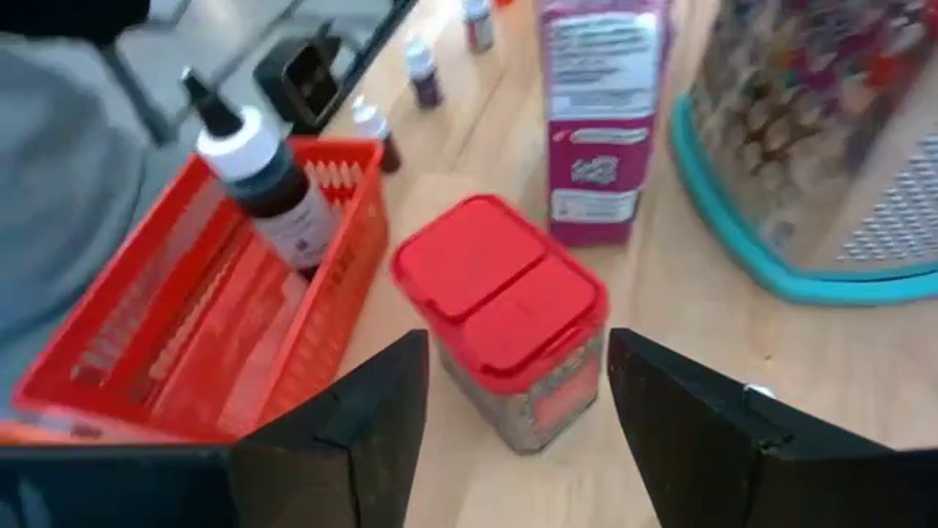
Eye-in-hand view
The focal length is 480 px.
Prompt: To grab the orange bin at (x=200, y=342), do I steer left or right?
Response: My answer: left.

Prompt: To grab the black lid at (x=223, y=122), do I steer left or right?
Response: My answer: left.

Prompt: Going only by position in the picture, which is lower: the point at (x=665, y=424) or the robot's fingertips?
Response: In the picture, the point at (x=665, y=424) appears lower than the robot's fingertips.

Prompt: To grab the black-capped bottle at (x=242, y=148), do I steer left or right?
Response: My answer: left.

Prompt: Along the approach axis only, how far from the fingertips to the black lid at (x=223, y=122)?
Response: Something like 9.2 cm.

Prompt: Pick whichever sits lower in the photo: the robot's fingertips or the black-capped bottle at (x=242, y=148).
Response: The robot's fingertips are lower in the photo.

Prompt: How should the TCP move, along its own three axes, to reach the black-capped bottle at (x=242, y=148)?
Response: The gripper should go 10.0 cm left, 3.4 cm up and 9.3 cm forward.

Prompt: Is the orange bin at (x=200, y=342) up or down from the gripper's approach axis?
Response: To aim directly at the orange bin at (x=200, y=342), the end effector must shift, in its own frame, down.

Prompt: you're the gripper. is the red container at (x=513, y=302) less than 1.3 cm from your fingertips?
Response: No

